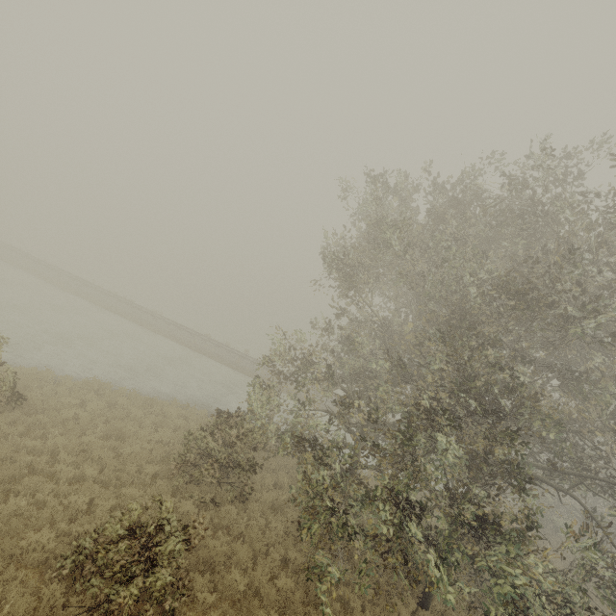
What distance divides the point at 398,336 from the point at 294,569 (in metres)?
9.66

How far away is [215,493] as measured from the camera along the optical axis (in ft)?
38.4

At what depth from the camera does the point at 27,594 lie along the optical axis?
5.98 meters

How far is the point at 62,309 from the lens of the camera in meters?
25.5

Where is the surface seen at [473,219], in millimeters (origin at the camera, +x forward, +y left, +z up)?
(9820, -5263, 2808)

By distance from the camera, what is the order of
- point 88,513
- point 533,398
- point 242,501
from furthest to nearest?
point 242,501
point 88,513
point 533,398

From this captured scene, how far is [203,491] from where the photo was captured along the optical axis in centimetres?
1148

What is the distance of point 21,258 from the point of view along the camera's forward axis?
1271 inches

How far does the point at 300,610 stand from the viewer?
8.41m

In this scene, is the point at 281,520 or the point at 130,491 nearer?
the point at 130,491

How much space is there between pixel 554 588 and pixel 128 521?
10.5 m

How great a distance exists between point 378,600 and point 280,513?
4302 millimetres

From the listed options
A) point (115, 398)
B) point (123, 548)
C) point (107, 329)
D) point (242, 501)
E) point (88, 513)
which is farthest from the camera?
point (107, 329)

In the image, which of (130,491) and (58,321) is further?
(58,321)

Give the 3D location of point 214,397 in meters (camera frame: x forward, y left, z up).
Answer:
(21.17, 6.45, -6.19)

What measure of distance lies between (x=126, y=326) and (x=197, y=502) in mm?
22704

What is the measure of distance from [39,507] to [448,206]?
49.8ft

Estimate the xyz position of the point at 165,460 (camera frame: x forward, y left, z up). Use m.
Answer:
(12.51, 5.80, -6.20)

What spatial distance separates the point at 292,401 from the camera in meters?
28.6

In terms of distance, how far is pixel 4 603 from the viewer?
612 cm

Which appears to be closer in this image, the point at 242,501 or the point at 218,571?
the point at 218,571

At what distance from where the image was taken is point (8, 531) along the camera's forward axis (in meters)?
7.30
